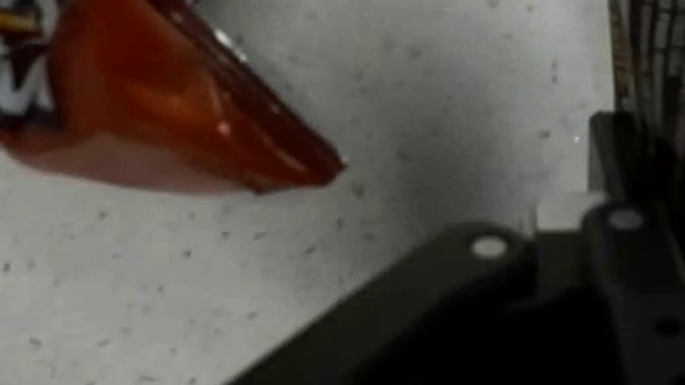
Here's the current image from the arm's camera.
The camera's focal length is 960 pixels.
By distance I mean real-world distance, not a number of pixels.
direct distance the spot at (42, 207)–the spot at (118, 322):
3.3cm
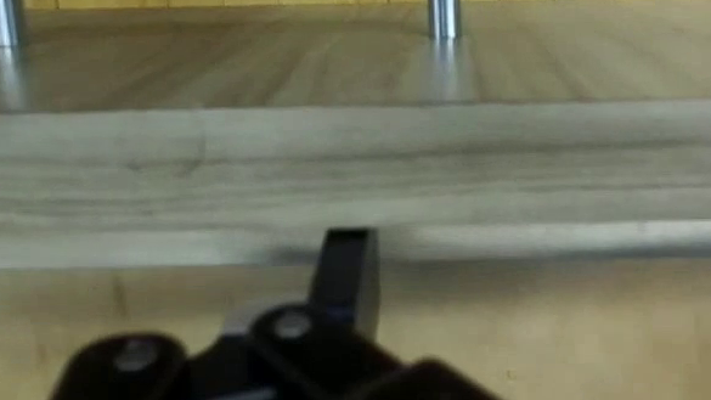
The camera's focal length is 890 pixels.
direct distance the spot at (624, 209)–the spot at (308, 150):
5.3cm
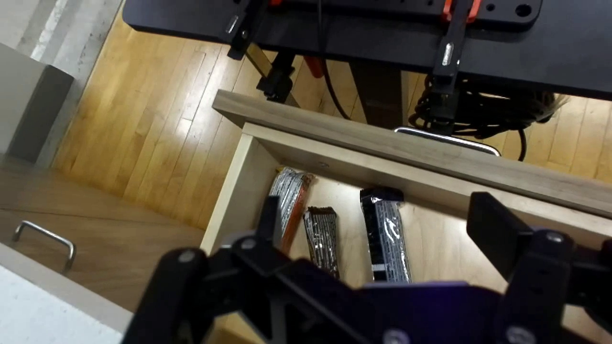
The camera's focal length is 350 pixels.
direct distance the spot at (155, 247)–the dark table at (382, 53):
58.2cm
